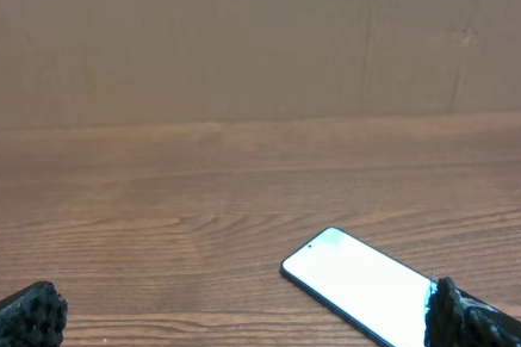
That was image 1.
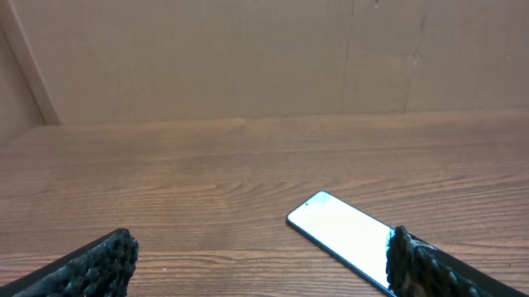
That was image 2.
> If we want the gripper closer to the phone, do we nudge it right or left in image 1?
right
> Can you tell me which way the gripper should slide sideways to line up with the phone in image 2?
right
